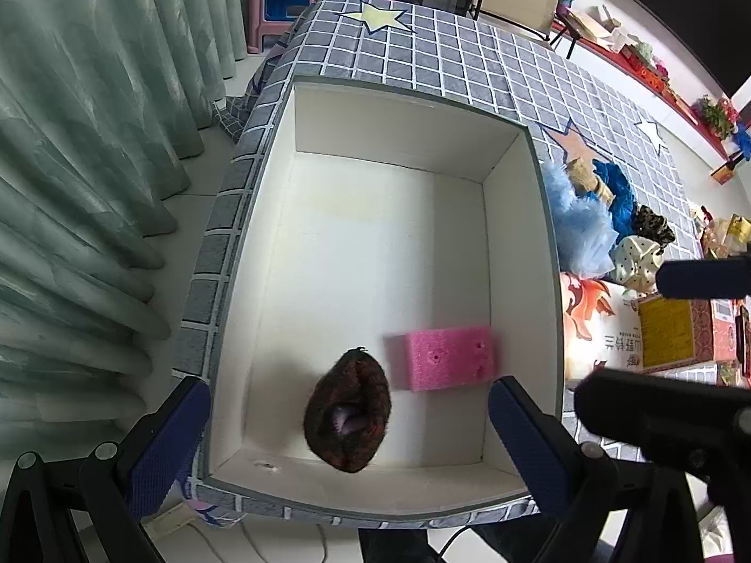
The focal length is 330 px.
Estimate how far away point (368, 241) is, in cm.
28.4
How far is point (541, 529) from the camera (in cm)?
31.4
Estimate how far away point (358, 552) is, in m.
0.64
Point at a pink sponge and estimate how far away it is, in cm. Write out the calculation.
Pixel: (444, 358)
Edges: (447, 328), (453, 386)
Apparent size = √((453 - 447)² + (386 - 328)²) = 58 px
Real size ≈ 4.5 cm
Depth = focal length · real size / apparent size = 330 · 4.5 / 58 = 25.6 cm
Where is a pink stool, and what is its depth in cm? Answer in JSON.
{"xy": [271, 27], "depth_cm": 100.9}
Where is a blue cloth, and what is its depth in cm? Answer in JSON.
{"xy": [621, 210], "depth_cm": 28.6}
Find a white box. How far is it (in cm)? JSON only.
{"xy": [400, 212], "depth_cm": 29.7}
